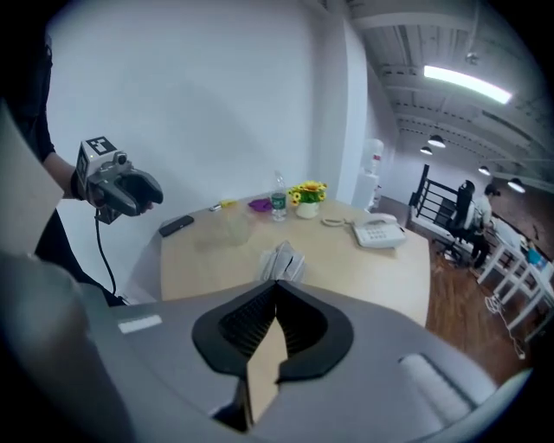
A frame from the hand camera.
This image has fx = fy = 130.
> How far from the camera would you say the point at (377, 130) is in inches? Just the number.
93.1
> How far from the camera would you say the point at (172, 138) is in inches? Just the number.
18.7
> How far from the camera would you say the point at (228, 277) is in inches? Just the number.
13.5
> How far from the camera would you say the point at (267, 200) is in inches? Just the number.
28.2
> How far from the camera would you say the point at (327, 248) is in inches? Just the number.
17.9
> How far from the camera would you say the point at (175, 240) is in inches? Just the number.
18.1
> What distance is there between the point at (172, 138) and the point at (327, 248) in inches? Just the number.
33.6
